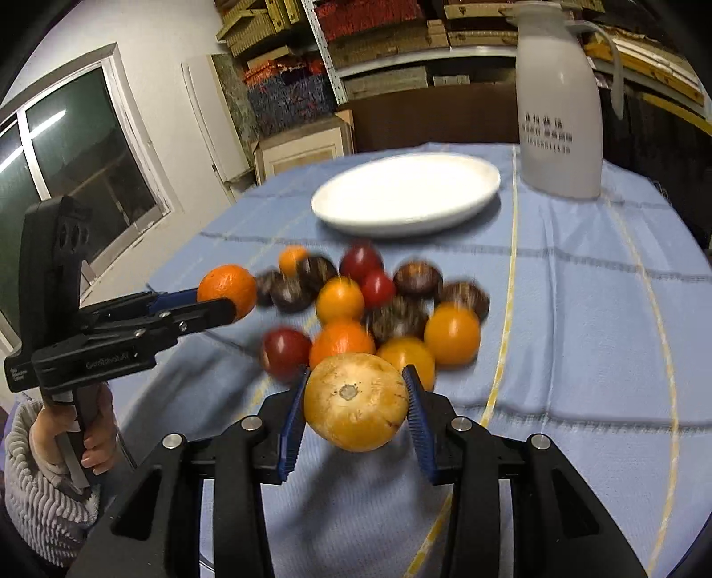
Seen from the camera, the white plate seen at 407,192 lies at a depth of 15 inches.
The photo places the blue checked tablecloth seen at 579,311 at a depth of 6 inches.
The distance separating the yellow-brown round fruit seen at 356,403 and the blue checked tablecloth seen at 579,311 is roughly 7 inches.
